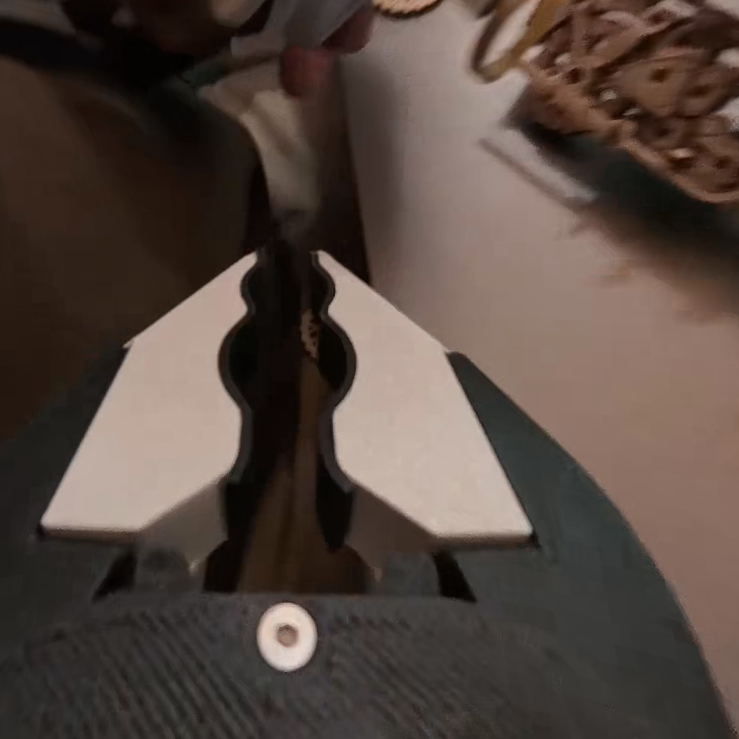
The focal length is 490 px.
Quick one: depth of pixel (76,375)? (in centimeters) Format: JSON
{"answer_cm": 13.2}
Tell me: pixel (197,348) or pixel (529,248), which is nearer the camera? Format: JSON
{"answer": "pixel (197,348)"}
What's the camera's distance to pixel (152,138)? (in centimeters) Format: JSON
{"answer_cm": 16.3}
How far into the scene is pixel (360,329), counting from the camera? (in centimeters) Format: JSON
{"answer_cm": 10.1}
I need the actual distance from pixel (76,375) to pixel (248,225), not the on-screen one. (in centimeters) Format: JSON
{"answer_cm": 8.3}
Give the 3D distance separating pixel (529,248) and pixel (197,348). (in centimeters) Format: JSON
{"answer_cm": 11.9}
